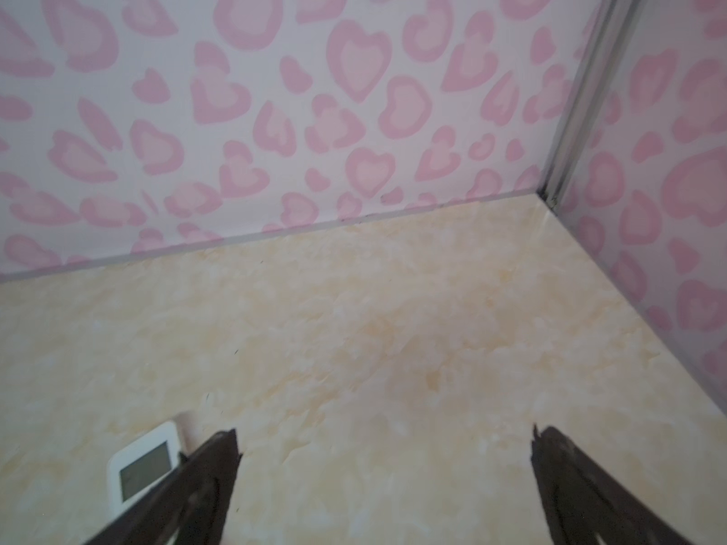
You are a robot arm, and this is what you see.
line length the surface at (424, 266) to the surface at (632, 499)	0.34 metres
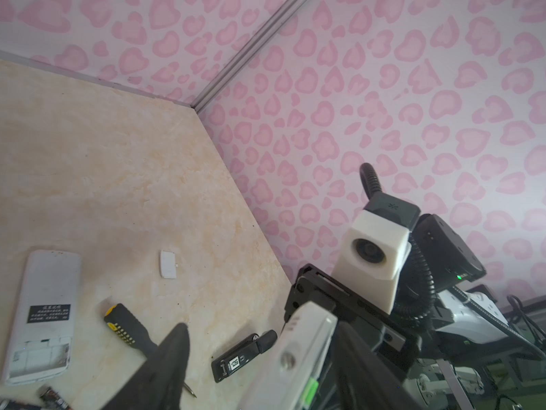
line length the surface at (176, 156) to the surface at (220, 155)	0.28 metres
